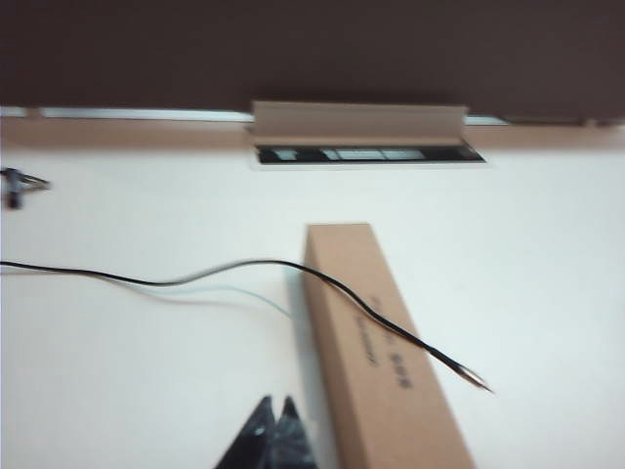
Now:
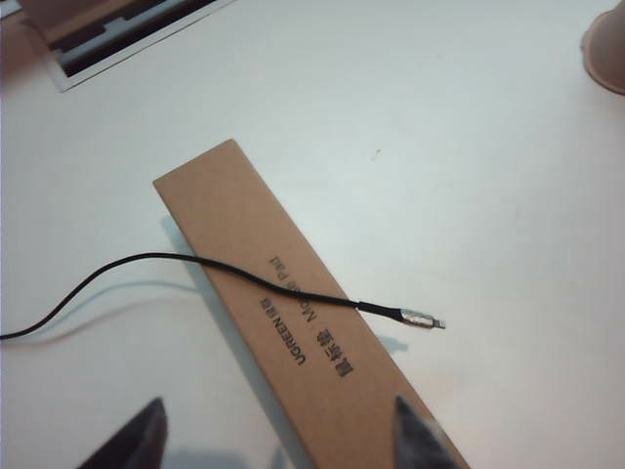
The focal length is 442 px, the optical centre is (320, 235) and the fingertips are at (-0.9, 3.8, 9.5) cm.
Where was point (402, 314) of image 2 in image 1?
[462, 367]
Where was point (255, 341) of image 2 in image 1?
[343, 339]
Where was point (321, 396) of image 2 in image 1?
[381, 393]
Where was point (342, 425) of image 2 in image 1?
[391, 418]
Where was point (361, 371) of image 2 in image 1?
[418, 391]
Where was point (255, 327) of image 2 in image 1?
[347, 331]
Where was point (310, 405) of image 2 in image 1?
[370, 394]
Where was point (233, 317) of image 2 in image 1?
[332, 320]
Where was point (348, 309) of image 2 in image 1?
[420, 348]
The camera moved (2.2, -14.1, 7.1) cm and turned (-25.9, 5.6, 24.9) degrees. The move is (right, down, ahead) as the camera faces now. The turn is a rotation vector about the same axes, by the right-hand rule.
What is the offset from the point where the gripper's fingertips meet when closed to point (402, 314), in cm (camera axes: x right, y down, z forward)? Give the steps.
Match in image 1: (462, 367)
Lens distortion: small
Without the rotation = (462, 367) rotated by (25.9, -5.6, -24.9) degrees = (414, 107)
Shift in y = 107 − 314 = -207 px
Pixels from centre = 107 − 235 = -128 px
Depth = (focal length × move down − pixels from centre × move ahead) / shift = (442 × (-14.1) − (-128) × 7.1) / (-207) = (-6232.2 − (-908.8)) / (-207) = -5323.4 / (-207) = 25.7 cm
Right of the camera = (x − centre x) × depth / focal length = (402 − 320) × 25.7 / 442 = 4.8 cm
Down from the camera = (y − centre y) × depth / focal length = (314 − 235) × 25.7 / 442 = 4.6 cm
Offset = (right, down, depth) − fingertips = (4.8, 4.6, 25.7) − (-0.9, 3.8, 9.5) = (5.7, 0.8, 16.2) cm
If I closed now, would that point be between the fingertips? no
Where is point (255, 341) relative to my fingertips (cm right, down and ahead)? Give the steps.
Match in image 1: (343, 339)
Lens distortion: small
Without the rotation = (343, 339) rotated by (25.9, -5.6, -24.9) degrees = (298, 132)
Shift in y = 132 − 341 = -209 px
Pixels from centre = 132 − 235 = -103 px
Depth = (focal length × move down − pixels from centre × move ahead) / shift = (442 × (-14.1) − (-103) × 7.1) / (-209) = (-6232.2 − (-731.3)) / (-209) = -5500.9 / (-209) = 26.3 cm
Right of the camera = (x − centre x) × depth / focal length = (255 − 320) × 26.3 / 442 = -3.9 cm
Down from the camera = (y − centre y) × depth / focal length = (341 − 235) × 26.3 / 442 = 6.3 cm
Offset = (right, down, depth) − fingertips = (-3.9, 6.3, 26.3) − (-0.9, 3.8, 9.5) = (-3.0, 2.5, 16.8) cm
If I closed now, would that point be between the fingertips? no
